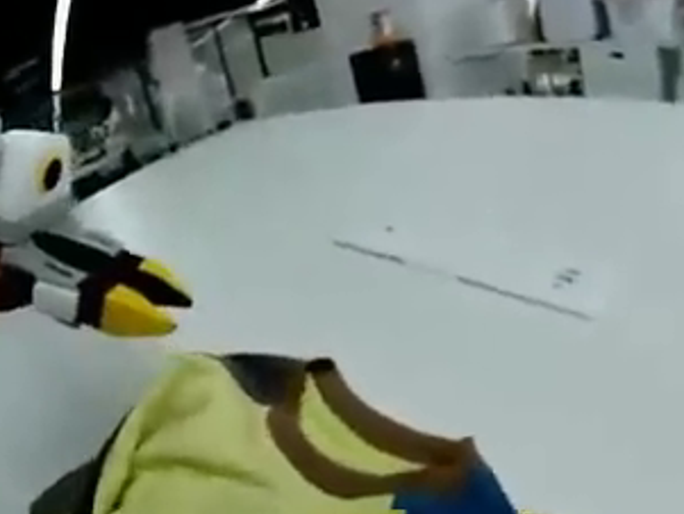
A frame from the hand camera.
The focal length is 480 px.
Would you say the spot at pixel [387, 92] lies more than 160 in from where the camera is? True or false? False
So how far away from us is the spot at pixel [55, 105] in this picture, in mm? 4452 mm
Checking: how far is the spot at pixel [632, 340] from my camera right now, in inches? 9.0 in
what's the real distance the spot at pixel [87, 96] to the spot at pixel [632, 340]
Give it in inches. 220.5 in
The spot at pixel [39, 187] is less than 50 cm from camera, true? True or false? True
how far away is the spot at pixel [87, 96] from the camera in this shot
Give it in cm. 458.2 cm
